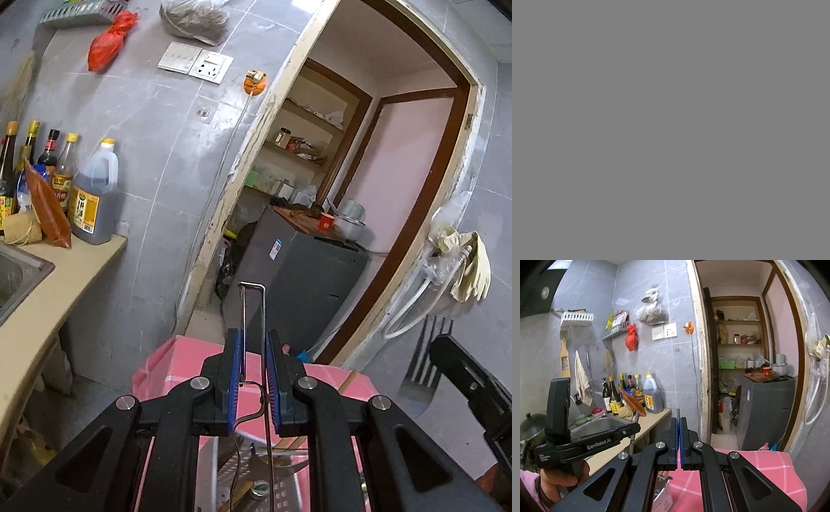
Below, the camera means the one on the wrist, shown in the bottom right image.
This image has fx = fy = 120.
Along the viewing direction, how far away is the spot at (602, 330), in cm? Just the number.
77.2
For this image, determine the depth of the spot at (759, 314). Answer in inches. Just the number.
46.9
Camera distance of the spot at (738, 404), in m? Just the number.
1.490
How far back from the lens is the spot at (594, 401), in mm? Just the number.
775
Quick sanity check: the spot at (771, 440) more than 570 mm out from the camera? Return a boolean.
true
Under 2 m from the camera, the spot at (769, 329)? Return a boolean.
true
